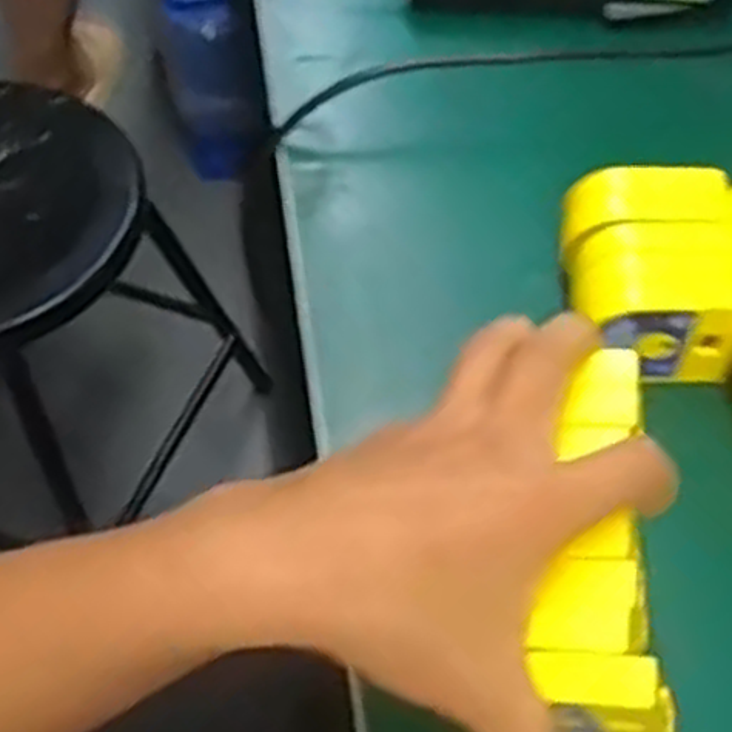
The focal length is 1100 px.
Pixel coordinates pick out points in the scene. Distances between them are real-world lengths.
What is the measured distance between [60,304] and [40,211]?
0.317 feet

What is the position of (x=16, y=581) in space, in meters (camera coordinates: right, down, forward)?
(-0.106, 0.065, 0.346)

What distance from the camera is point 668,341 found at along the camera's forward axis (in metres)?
0.486

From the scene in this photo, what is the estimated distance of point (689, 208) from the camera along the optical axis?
0.503 meters

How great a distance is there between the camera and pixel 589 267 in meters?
0.501

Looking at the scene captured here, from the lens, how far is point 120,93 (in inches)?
65.10

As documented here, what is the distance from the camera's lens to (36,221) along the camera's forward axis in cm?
94.9

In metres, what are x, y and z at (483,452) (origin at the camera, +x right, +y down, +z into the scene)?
(0.040, 0.029, 0.374)

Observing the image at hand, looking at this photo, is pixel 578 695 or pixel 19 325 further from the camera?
pixel 19 325

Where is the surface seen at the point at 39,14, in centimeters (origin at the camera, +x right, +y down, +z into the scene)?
(-40.5, -43.8, 138.1)

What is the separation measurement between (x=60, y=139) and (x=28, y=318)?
193 millimetres

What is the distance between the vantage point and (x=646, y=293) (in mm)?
484

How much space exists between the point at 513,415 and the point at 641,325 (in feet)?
0.377

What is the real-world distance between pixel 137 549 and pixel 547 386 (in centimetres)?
14.9

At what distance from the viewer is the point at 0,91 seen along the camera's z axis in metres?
1.014

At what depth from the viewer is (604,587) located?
37.1 cm

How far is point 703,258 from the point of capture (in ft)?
1.600

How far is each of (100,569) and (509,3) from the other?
0.446 metres

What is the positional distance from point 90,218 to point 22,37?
1.870 ft
